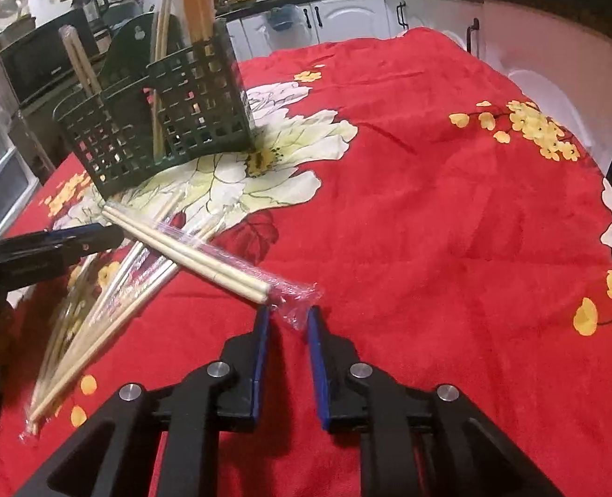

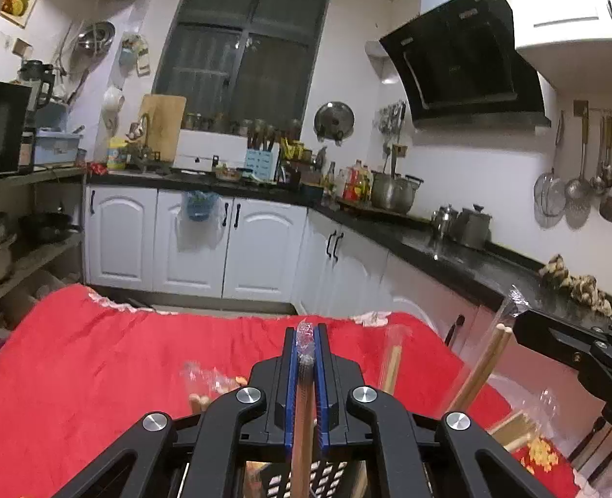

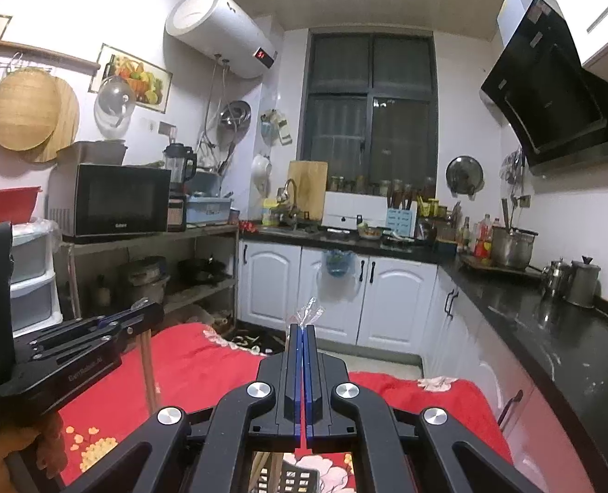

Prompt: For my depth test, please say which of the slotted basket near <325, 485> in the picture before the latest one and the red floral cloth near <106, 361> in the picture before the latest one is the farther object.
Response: The red floral cloth.

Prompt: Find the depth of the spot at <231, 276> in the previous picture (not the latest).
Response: ~1657 mm.

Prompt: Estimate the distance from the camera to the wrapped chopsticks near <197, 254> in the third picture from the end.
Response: ~154 mm.

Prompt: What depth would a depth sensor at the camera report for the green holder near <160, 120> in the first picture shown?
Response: ~201 mm.

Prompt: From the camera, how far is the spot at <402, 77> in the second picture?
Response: ~1446 mm.

